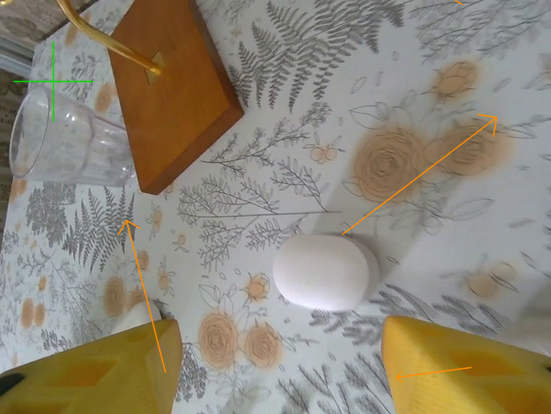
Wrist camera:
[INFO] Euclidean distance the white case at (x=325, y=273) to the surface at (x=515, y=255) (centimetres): 8.9
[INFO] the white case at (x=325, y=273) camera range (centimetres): 17.9
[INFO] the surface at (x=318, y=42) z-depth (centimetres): 23.5
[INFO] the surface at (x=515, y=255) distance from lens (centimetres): 15.4
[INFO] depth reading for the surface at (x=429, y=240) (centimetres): 17.6
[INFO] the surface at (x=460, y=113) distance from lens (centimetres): 17.5
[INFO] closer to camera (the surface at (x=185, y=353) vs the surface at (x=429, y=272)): surface at (x=429, y=272)
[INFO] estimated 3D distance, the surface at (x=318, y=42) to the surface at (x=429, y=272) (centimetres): 16.9
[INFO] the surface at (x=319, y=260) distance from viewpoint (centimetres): 18.2
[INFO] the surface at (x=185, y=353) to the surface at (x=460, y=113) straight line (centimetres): 25.5
